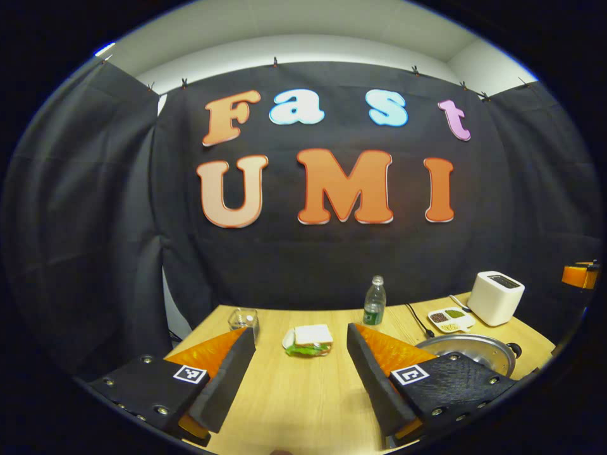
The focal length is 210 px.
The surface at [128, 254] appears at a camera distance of 598 millimeters.
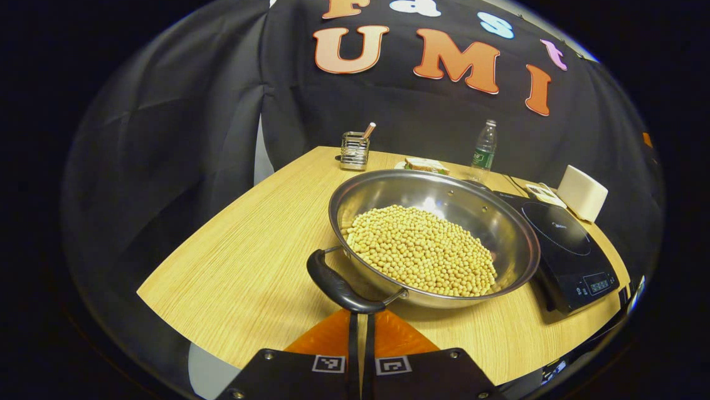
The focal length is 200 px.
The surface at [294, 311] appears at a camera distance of 165 millimeters.
